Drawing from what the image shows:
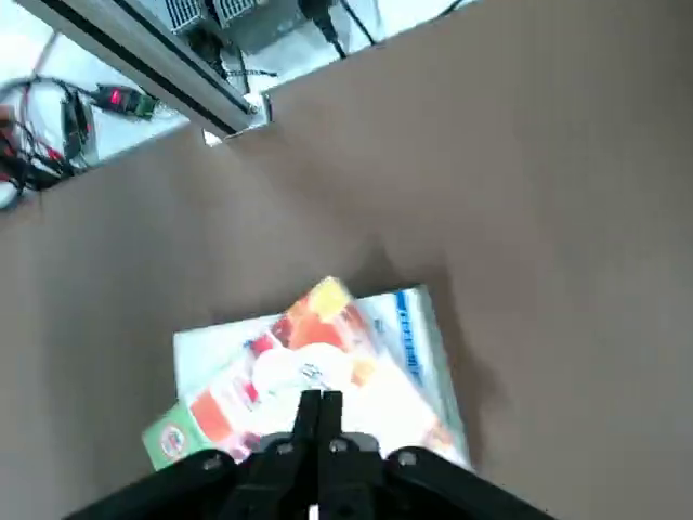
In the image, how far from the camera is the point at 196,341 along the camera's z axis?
395mm

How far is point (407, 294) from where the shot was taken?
34.0cm

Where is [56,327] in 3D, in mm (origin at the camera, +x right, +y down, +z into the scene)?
(-355, 80, 507)

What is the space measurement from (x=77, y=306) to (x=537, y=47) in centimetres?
57.1

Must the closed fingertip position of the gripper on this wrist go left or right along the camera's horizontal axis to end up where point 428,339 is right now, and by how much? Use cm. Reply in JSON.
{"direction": "right", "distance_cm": 7.4}

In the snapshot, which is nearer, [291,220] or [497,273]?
[497,273]

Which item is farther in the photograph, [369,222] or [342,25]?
[342,25]

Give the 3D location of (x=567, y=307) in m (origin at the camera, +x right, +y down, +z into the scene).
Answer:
(0.183, 0.038, 0.347)

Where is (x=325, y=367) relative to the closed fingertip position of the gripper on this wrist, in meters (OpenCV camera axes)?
(-0.010, 0.032, 0.187)

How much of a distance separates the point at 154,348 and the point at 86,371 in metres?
0.101

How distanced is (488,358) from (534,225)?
12.1cm

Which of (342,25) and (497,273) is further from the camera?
(342,25)

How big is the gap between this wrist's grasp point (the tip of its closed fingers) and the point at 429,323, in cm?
21.3

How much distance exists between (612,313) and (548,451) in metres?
0.123

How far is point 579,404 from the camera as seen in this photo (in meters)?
0.336

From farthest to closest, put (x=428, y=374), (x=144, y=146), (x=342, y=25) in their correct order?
(x=144, y=146)
(x=342, y=25)
(x=428, y=374)

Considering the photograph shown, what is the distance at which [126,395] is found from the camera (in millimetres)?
465

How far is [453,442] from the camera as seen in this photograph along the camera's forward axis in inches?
12.43

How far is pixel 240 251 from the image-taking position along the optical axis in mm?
443

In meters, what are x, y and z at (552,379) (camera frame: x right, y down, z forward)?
(0.169, 0.097, 0.344)

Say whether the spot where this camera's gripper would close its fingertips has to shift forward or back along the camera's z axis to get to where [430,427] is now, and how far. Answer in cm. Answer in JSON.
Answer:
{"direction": "forward", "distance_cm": 16.4}

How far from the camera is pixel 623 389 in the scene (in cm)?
32.8

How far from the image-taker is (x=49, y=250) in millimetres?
524

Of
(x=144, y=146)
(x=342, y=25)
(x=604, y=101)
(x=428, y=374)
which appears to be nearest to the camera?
(x=428, y=374)

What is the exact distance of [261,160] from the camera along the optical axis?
0.449 metres
